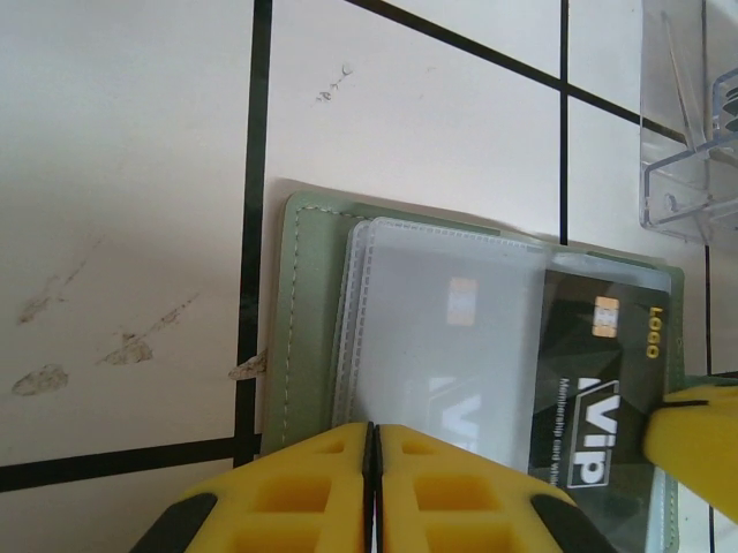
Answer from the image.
How far is point (178, 384) from where the picture was taken, in centimetres? Roughly is fine. Return JSON.
Answer: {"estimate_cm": 8}
Please estimate how far the pale credit card near (451, 335) lies from point (396, 470). Measure in centimetres. Roughly is fine. Return JSON.
Answer: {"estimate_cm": 4}
For this image, determine the depth of the pale credit card near (451, 335). Measure in centimetres. Roughly is fine. Return JSON.
Answer: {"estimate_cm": 10}
Point (202, 363) is how far from the camera, in centimetres? Roughly is fine. Return JSON.
Answer: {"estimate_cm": 9}
the depth at point (396, 470), in centimetres? Roughly is fine. Return JSON.
Answer: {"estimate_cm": 7}
How far away does point (107, 528) sit from the point where this was shot, in centimetres? Roughly is fine. Return JSON.
Answer: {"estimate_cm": 8}
How far does point (476, 378) sit from point (31, 47), in centimetres? Roughly is fine. Return JSON.
Answer: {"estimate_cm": 11}
Camera-to-point (467, 404) range, in centimetres? Roughly is fine. Return JSON.
Answer: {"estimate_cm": 11}
